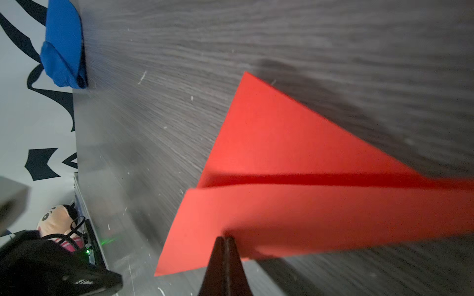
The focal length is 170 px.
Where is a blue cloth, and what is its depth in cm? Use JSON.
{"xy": [61, 56], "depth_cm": 30.6}
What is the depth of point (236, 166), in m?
0.090
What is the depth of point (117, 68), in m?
0.202
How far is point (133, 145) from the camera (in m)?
0.190
